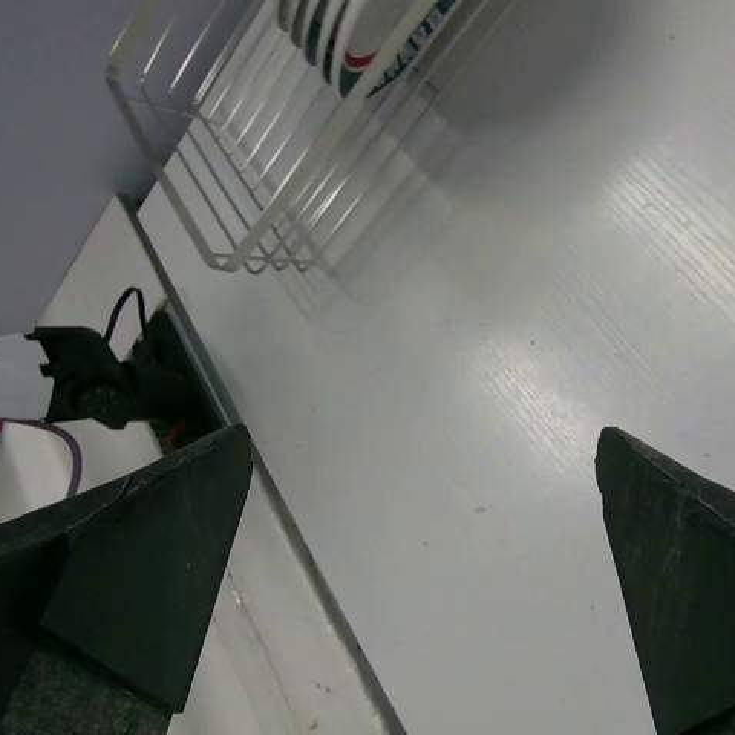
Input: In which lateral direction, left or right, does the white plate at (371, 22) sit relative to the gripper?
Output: Left
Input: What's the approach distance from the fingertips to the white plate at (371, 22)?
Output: 30.0 cm
